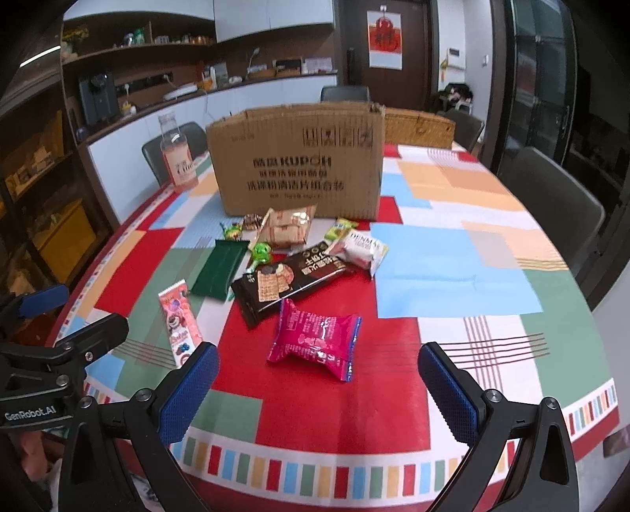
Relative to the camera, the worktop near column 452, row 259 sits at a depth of 27.4cm.
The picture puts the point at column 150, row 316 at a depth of 23.8cm.
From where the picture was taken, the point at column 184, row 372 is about 7.7cm away.
